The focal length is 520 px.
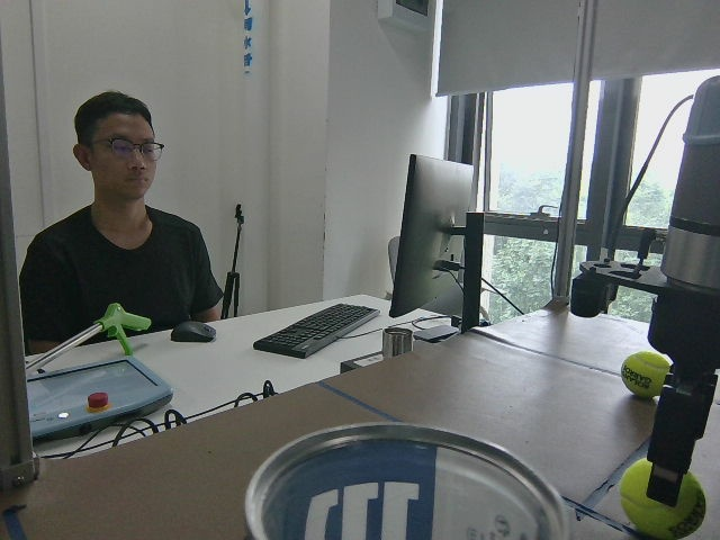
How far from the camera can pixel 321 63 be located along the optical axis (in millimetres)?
2316

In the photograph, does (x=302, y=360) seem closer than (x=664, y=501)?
No

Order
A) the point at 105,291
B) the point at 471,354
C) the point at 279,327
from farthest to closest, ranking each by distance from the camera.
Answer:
the point at 279,327
the point at 105,291
the point at 471,354

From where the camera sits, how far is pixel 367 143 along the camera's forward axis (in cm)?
252.9

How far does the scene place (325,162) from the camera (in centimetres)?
235.9

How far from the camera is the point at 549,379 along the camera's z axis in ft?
2.713

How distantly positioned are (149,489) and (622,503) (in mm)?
438

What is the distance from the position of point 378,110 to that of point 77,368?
6.385ft

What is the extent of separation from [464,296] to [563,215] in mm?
337

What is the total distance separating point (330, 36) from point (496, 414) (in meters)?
2.022

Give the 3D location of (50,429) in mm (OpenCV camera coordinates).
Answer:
(-455, 229, 764)

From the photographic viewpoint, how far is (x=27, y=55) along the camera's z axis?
2.068 metres

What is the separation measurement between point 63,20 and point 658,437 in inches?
99.87

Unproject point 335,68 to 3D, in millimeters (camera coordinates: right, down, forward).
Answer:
(-110, -913, 2330)

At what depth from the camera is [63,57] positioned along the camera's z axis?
2.153 meters

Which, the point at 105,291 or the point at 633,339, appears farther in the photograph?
the point at 105,291

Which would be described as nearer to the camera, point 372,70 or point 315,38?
point 315,38

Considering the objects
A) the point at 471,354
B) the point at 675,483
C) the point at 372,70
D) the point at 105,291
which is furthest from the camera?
the point at 372,70

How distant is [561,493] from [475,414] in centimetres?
17.9

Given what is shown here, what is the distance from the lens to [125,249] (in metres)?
1.282

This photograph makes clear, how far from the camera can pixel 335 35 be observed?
2306 millimetres

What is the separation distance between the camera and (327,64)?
228.8cm

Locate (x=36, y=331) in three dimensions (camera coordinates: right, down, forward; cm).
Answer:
(-73.9, 13.3, 119.0)
